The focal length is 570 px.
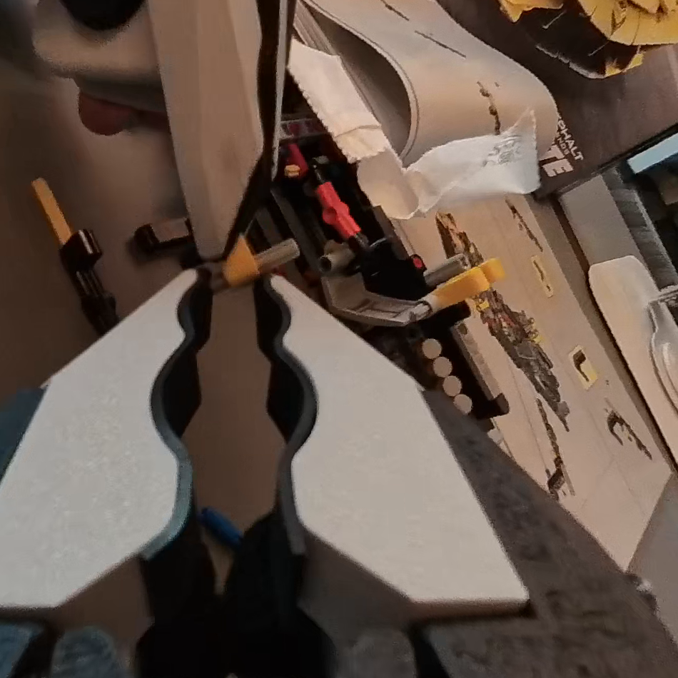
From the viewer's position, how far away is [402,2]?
1.372 ft

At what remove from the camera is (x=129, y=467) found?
7.6 cm

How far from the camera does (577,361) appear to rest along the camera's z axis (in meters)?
0.416

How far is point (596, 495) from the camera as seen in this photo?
36.3 cm

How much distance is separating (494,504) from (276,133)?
0.341 ft

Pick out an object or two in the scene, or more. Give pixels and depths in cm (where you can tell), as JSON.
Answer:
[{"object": "instruction booklet", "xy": [395, 8]}, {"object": "yellow connector", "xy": [240, 264], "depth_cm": 13.3}]

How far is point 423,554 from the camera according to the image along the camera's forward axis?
0.235ft

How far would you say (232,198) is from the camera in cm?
12.6

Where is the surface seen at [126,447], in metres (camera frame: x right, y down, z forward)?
(-0.032, 0.016, 0.079)

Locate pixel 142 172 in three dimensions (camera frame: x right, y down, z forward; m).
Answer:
(-0.075, -0.062, 0.204)

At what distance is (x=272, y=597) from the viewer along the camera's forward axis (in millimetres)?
178

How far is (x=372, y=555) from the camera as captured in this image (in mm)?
70

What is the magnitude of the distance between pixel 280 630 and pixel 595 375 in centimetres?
32.2
